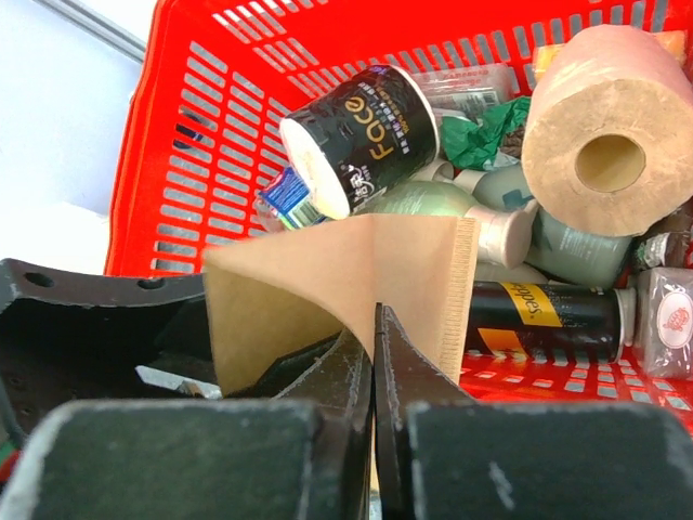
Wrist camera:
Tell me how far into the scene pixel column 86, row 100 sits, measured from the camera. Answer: 82.2 centimeters.
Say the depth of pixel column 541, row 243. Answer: 38.2 centimeters.
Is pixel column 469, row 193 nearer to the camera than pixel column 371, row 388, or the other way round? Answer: Pixel column 371, row 388.
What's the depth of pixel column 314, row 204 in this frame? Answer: 42.0 centimeters.
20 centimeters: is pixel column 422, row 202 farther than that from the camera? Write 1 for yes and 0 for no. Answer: 1
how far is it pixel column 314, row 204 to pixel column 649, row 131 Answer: 26.1 centimeters.
